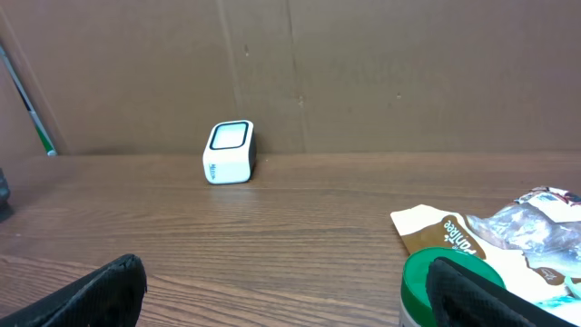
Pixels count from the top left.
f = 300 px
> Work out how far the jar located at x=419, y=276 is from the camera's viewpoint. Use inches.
8.3 inches.
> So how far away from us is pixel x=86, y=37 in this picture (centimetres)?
70.4 centimetres.
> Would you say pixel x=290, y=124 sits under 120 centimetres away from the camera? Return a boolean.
True
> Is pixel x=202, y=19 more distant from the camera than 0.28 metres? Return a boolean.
True
